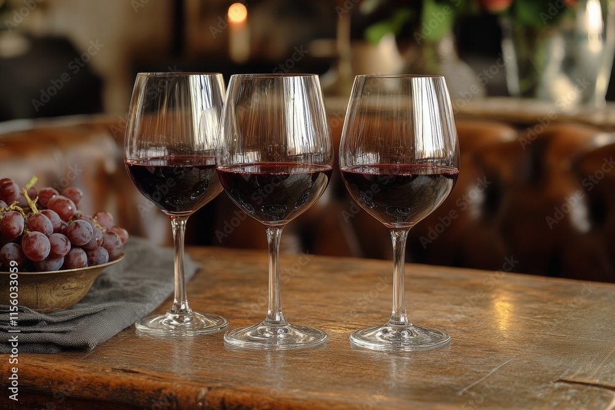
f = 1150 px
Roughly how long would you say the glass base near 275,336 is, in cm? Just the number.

7.9

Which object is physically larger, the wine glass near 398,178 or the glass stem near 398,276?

wine glass

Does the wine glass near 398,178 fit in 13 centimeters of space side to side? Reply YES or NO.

YES

